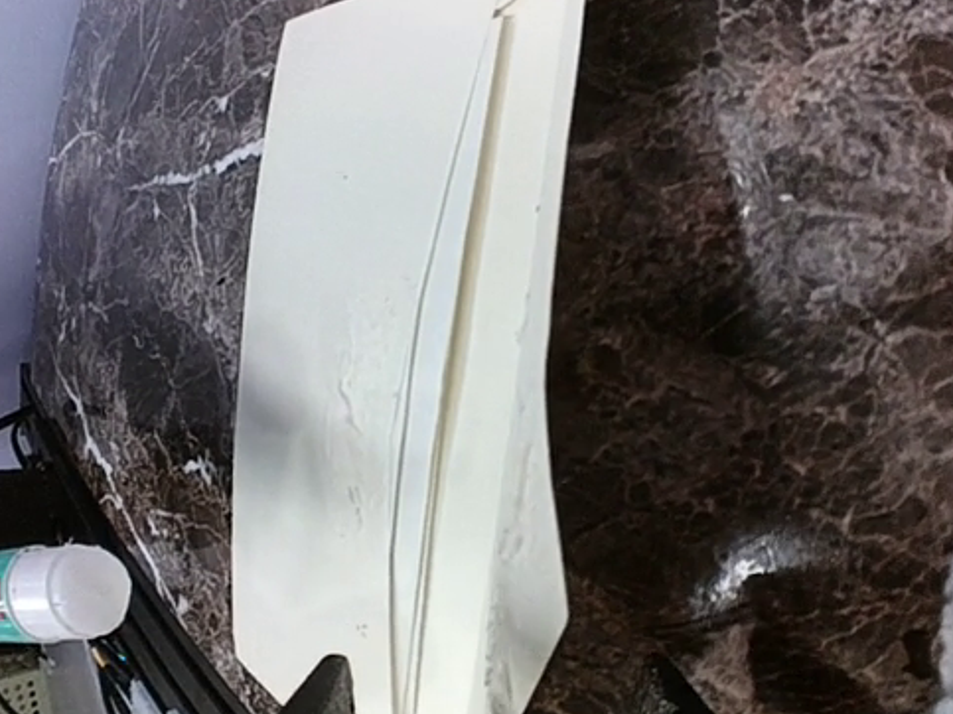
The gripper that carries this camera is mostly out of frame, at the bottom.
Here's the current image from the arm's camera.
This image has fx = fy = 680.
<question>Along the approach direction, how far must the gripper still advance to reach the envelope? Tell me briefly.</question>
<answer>5.3 centimeters forward.</answer>
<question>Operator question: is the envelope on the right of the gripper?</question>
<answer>no</answer>
